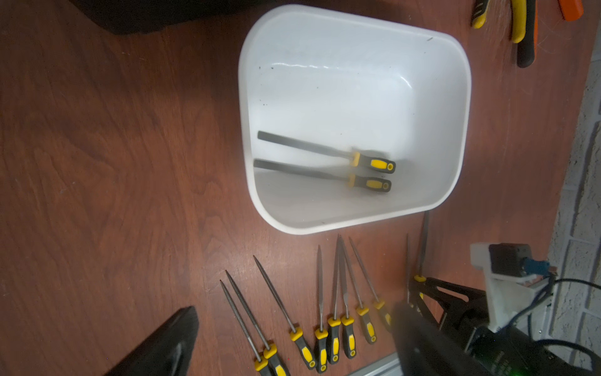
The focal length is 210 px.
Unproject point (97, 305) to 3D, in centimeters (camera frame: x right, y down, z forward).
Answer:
(-18.6, 9.9, 19.7)

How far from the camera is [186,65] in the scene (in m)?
0.189

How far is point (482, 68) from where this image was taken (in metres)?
0.320

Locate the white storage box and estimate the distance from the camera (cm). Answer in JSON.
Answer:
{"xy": [243, 97], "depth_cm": 14.9}

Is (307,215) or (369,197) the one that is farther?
(369,197)

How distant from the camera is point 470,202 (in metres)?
0.368

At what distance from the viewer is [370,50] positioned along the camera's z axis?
21.3 cm

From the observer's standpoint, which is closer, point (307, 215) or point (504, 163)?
point (307, 215)

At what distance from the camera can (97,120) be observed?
17.4 cm

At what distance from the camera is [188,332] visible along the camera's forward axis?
8.7 cm

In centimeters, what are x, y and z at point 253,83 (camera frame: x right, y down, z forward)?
(-4.2, -10.0, 20.6)

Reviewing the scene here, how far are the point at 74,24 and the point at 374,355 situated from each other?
514mm

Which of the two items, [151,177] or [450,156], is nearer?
[151,177]

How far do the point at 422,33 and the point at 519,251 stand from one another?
8.77 inches

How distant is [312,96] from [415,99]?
142mm

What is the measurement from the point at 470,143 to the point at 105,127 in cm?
47.4

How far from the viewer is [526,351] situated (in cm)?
20.1

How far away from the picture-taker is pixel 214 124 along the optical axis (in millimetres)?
205
